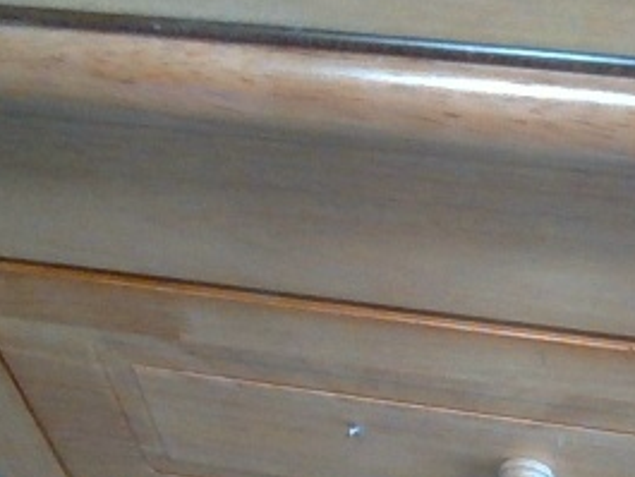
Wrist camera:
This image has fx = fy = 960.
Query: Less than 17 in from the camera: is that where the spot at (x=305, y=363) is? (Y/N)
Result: Y.
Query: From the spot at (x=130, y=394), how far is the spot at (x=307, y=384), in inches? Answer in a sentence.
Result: Measured in 3D, the distance from the spot at (x=130, y=394) to the spot at (x=307, y=384) is 2.8 in.
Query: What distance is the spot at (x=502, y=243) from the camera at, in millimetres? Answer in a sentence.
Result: The z-distance from the camera to the spot at (x=502, y=243) is 239 mm.
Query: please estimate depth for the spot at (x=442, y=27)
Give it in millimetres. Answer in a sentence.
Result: The distance from the camera to the spot at (x=442, y=27) is 207 mm.
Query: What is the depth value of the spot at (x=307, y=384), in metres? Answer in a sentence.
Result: The spot at (x=307, y=384) appears at a camera distance of 0.307 m.
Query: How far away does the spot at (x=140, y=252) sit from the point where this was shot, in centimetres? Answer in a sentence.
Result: The distance from the camera to the spot at (x=140, y=252) is 28.3 cm.
